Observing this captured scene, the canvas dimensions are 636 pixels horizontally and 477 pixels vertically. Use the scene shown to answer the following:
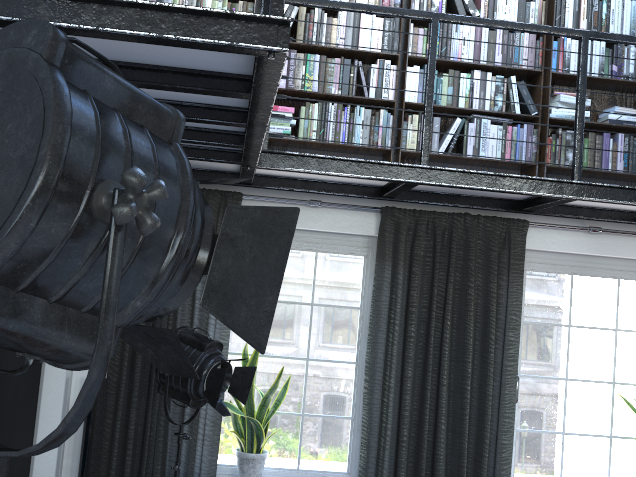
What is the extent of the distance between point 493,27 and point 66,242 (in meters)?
4.12

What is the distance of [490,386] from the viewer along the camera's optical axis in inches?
213

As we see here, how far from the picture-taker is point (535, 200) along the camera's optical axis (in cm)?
538

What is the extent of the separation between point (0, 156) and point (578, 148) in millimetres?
4159

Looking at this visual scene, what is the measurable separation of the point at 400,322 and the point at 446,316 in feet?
0.93

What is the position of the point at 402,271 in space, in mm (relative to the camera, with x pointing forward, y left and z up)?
(5412, -518, -203)

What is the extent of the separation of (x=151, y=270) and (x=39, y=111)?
0.23 metres

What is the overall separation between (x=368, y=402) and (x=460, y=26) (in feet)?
7.76

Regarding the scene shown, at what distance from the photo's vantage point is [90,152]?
966 millimetres

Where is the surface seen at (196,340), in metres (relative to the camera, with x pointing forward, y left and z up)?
(4.61, 0.63, -0.53)

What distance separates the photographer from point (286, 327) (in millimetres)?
5581

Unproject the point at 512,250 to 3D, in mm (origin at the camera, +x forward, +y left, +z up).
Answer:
(5497, -1209, -77)

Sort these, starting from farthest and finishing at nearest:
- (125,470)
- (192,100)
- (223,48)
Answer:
1. (125,470)
2. (192,100)
3. (223,48)

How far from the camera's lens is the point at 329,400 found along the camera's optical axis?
5.59m

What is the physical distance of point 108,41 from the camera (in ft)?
8.68

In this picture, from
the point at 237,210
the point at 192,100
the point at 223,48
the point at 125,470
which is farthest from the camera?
the point at 125,470

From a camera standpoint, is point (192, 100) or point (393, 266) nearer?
point (192, 100)

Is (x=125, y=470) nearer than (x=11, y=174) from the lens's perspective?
No

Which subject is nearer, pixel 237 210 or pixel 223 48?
pixel 237 210

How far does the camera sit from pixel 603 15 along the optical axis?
5487mm

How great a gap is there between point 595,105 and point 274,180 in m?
2.16

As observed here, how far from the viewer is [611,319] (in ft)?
19.1

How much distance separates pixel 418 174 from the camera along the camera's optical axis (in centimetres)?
463
